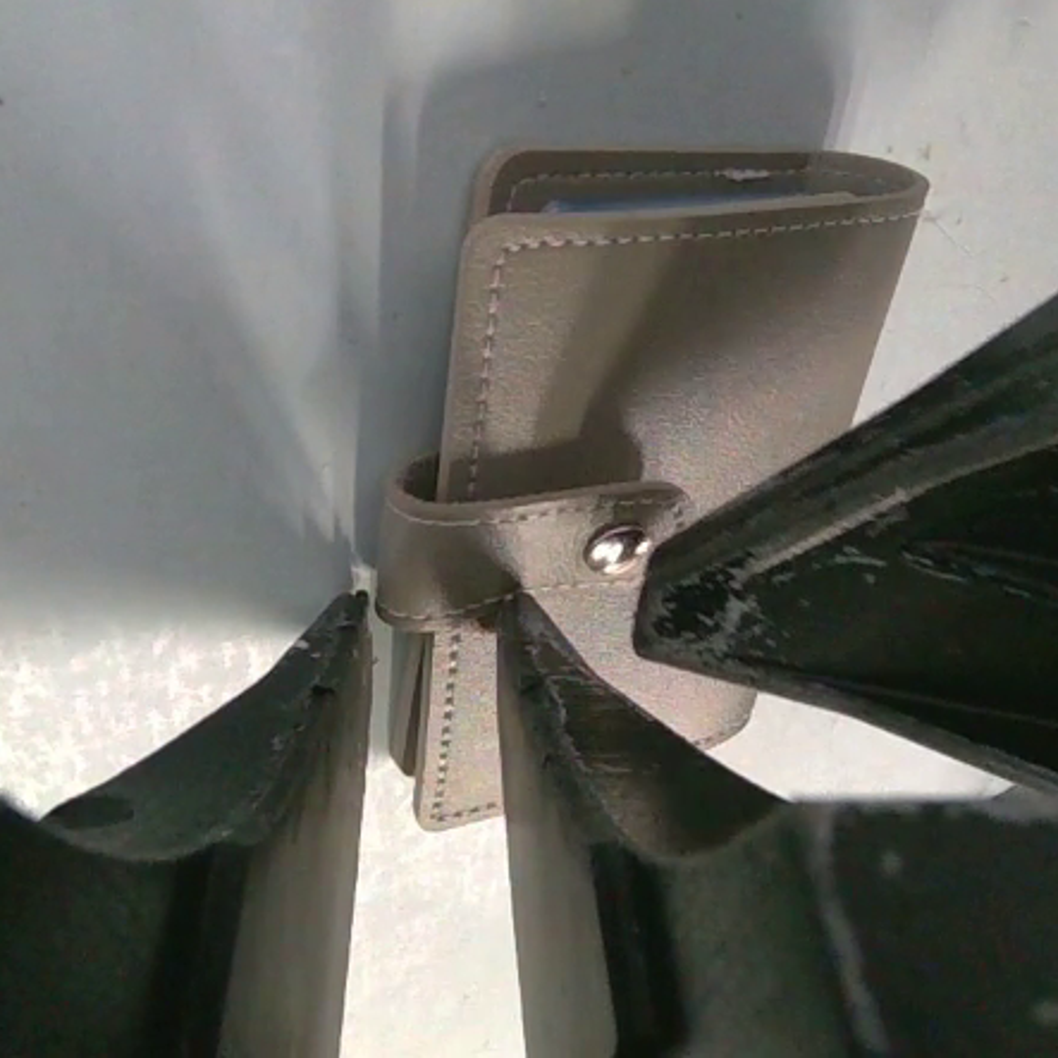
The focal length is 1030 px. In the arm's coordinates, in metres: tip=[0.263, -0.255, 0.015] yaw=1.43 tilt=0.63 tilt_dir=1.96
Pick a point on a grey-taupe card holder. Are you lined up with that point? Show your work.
Grey-taupe card holder: at (674, 271)
Where the gripper would land if it went straight down: (428, 617)
Gap right in the image ≈ 0.033 m
Gap up in the image ≈ 0.048 m
Image right, in the arm's axes = (cos(yaw), sin(yaw)) = (cos(1.43), sin(1.43)) = (0.140, 0.990)
Image up, in the arm's axes = (-sin(yaw), cos(yaw)) = (-0.990, 0.140)
Move = gap right × image right + gap up × image up = 0.033 × (0.140, 0.990) + 0.048 × (-0.990, 0.140) = (-0.043, 0.039) m
Target = tip + move = (0.263, -0.255) + (-0.043, 0.039) = (0.220, -0.216) m
Distance to move = √((-0.043)² + 0.039²) = 0.058 m
Lined up (within 0.02 m)? 0.058 ≥ 0.02, so no
